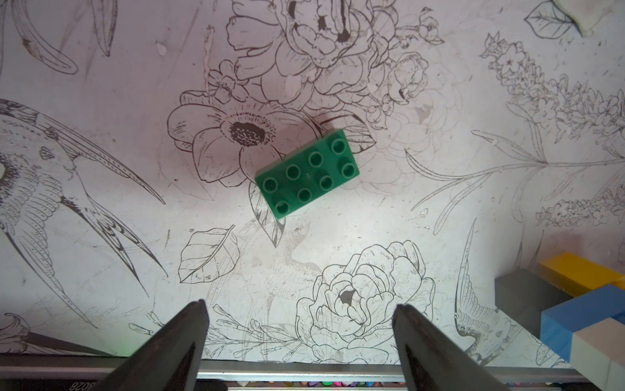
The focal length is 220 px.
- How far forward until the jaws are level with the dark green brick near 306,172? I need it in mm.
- 68 millimeters.
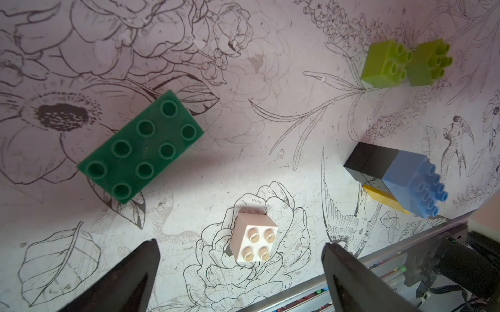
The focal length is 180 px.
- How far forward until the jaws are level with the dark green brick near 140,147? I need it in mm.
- 27 millimeters.
